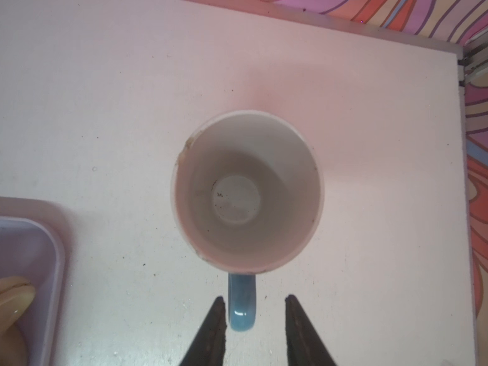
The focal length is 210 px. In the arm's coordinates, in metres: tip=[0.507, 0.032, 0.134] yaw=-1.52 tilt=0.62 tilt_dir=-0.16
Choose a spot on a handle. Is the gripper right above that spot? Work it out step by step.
Handle: pixel (242, 283)
Spot straight below the gripper: (242, 288)
Error right in the picture ~ 0.000 m
Error up in the picture ~ 0.002 m
Picture right, in the arm's axes = (cos(yaw), sin(yaw)) = (cos(-1.52), sin(-1.52)) = (0.051, -0.999)
Picture up, in the arm's axes = (-sin(yaw), cos(yaw)) = (0.999, 0.051)
Move = error right * picture right + error up * picture up = 0.000 * (0.051, -0.999) + 0.002 * (0.999, 0.051) = (0.002, 0.000) m
New position = tip + move = (0.507, 0.032) + (0.002, 0.000) = (0.509, 0.032) m
Distance to move = sqrt(0.002**2 + 0.000**2) = 0.002 m
Lined up (within 0.02 m)? 0.002 < 0.02, so yes
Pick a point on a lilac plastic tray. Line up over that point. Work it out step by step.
Lilac plastic tray: pixel (10, 246)
Spot straight below the gripper: (242, 288)
Error right in the picture ~ -0.186 m
Error up in the picture ~ 0.017 m
Picture right, in the arm's axes = (cos(yaw), sin(yaw)) = (cos(-1.52), sin(-1.52)) = (0.051, -0.999)
Picture up, in the arm's axes = (-sin(yaw), cos(yaw)) = (0.999, 0.051)
Move = error right * picture right + error up * picture up = -0.186 * (0.051, -0.999) + 0.017 * (0.999, 0.051) = (0.007, 0.187) m
New position = tip + move = (0.507, 0.032) + (0.007, 0.187) = (0.514, 0.219) m
Distance to move = sqrt(0.007**2 + 0.187**2) = 0.187 m
Already lined up (within 0.02 m)? 0.187 >= 0.02, so no
